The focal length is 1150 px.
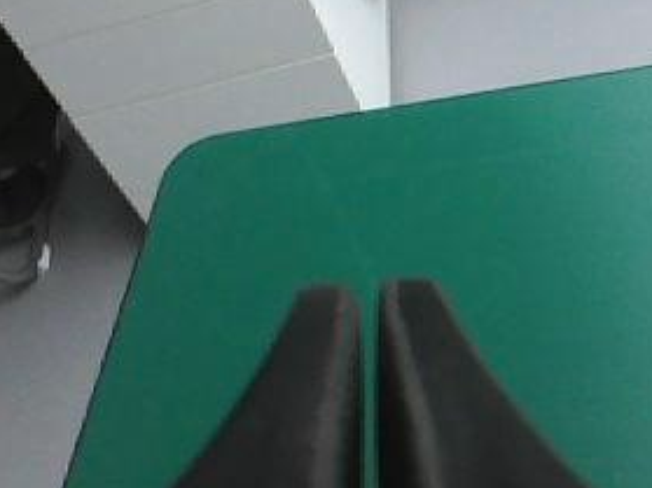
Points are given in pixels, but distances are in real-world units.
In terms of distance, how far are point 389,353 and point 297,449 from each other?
0.018m

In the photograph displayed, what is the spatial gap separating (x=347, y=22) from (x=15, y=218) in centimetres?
64.7

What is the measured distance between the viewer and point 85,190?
190.2cm

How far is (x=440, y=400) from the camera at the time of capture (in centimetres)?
9.3

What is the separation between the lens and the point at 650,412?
1.546 ft

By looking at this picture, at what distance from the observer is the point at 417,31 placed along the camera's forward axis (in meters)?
1.768

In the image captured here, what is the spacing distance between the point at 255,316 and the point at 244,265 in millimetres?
34

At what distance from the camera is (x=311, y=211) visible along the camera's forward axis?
60.8 cm

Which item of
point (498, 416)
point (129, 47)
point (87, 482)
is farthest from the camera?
point (129, 47)

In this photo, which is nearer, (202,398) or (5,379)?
(202,398)

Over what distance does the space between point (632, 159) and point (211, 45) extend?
919 mm

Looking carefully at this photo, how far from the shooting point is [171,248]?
0.630 m

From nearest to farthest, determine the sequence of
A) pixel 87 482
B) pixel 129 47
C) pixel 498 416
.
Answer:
pixel 498 416, pixel 87 482, pixel 129 47

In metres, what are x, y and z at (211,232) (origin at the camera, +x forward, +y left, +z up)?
(0.626, 0.061, 0.007)

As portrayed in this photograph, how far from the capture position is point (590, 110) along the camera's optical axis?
582 mm

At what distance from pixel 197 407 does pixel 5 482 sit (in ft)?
3.654

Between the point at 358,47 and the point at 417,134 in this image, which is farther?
the point at 358,47

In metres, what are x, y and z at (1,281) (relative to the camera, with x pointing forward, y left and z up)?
(1.821, 0.496, -0.054)

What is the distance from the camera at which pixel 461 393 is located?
0.310 ft

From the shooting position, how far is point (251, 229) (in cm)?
61.5

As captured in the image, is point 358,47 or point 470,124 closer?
point 470,124

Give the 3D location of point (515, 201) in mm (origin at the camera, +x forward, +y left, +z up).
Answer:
(562, -92, 20)

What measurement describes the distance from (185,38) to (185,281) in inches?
32.68
